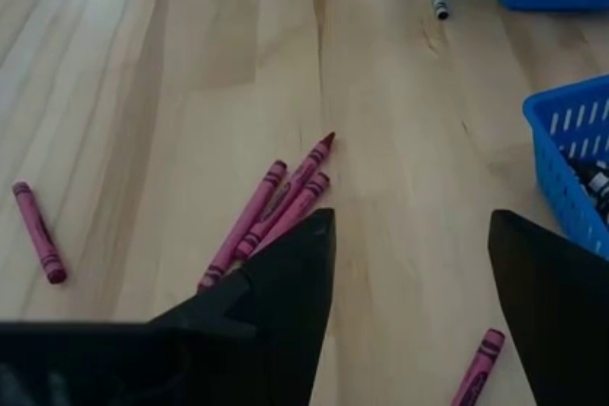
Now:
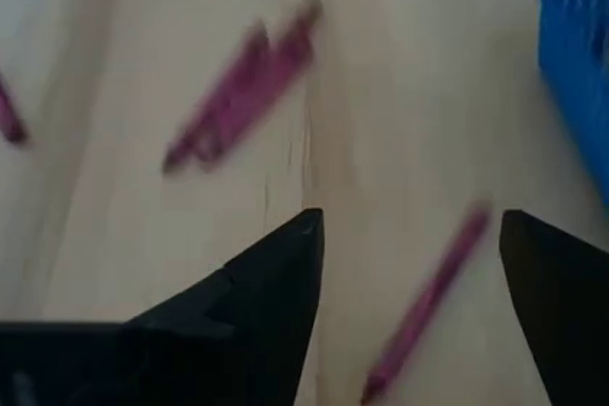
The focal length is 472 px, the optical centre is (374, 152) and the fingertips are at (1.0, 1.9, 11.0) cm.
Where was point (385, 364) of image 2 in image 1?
out of view
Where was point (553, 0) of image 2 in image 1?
[542, 130]
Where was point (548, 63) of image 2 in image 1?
[543, 180]
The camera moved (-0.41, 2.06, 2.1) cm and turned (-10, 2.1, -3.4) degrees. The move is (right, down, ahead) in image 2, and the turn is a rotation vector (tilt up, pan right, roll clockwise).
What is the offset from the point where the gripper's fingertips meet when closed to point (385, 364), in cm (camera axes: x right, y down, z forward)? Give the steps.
Match in image 1: out of view, so can't triangulate
Depth by eye ≈ 17.8 cm
Right of the camera = (x - centre x) * depth / focal length = (385 - 374) * 17.8 / 472 = 0.4 cm
Down from the camera = (y - centre y) * depth / focal length = (364 - 152) * 17.8 / 472 = 8.0 cm
Offset = (right, down, depth) - fingertips = (0.4, 8.0, 17.8) - (1.0, 1.9, 11.0) = (-0.6, 6.1, 6.8) cm
Between the fingers? no
